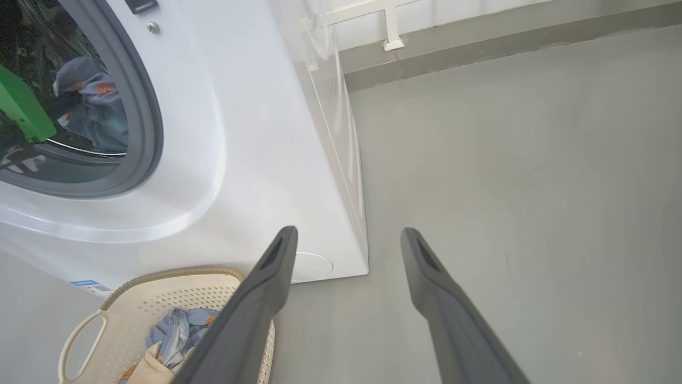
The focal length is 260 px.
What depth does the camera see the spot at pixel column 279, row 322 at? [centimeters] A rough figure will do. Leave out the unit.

46

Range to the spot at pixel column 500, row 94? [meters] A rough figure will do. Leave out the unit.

0.71

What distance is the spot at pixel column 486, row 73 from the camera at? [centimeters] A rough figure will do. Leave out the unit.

80

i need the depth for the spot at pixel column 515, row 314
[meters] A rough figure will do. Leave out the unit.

0.37

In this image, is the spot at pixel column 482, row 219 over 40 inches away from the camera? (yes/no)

no

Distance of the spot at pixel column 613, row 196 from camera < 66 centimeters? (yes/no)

yes

